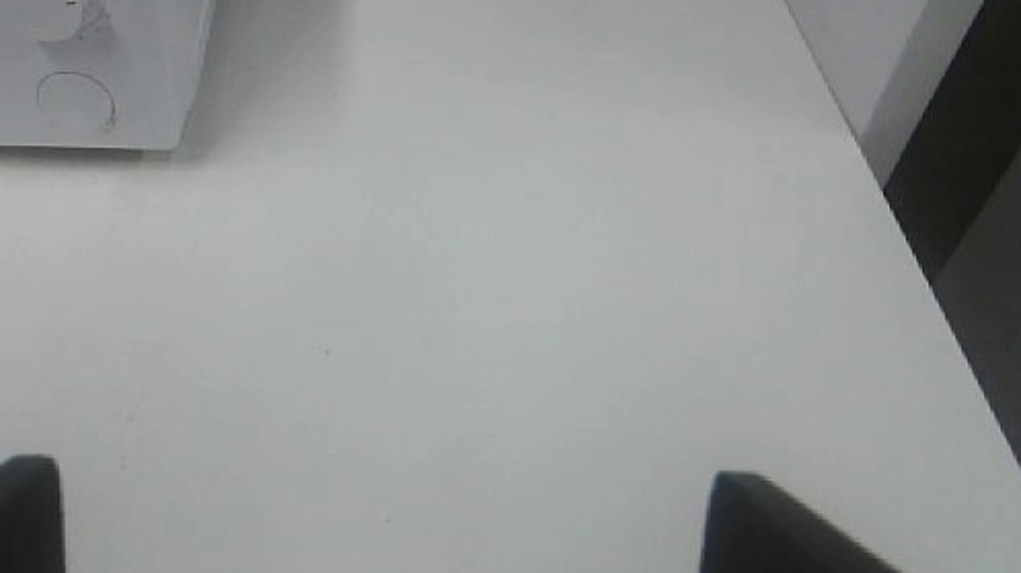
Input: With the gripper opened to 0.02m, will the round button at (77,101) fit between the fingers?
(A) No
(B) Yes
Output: (A) No
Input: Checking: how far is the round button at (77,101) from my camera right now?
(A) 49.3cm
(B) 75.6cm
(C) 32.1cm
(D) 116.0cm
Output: (A) 49.3cm
